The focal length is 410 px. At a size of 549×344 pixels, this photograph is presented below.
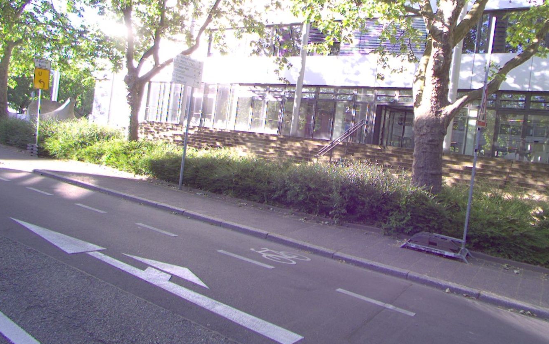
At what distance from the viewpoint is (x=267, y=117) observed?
30.3 m

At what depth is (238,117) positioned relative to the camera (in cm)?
2826

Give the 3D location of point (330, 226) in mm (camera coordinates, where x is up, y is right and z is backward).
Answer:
(-1119, 1216, -8772)

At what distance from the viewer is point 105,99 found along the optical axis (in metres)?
36.6

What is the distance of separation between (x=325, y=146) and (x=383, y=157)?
2927 millimetres

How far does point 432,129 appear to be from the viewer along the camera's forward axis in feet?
27.2

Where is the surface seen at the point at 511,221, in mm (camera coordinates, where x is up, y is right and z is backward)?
(-895, 4403, -7334)

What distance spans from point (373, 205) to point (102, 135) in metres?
11.7

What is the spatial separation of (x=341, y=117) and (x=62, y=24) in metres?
15.7

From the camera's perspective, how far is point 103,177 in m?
12.4

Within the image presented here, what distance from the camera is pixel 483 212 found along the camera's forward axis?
25.3ft

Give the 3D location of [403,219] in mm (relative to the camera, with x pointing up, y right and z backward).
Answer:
(-913, 2602, -8040)

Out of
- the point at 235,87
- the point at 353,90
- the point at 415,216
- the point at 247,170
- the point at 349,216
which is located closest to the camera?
the point at 415,216

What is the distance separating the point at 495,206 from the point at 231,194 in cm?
623

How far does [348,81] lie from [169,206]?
16.2 metres

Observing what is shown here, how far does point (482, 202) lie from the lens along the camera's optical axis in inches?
311

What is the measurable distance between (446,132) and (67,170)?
1105 cm

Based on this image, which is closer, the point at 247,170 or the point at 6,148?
the point at 247,170

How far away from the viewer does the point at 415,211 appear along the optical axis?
26.2 feet

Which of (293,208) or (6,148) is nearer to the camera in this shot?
(293,208)

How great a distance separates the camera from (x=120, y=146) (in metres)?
13.8

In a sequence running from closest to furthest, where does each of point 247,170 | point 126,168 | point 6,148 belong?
point 247,170 < point 126,168 < point 6,148

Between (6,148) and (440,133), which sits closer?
(440,133)
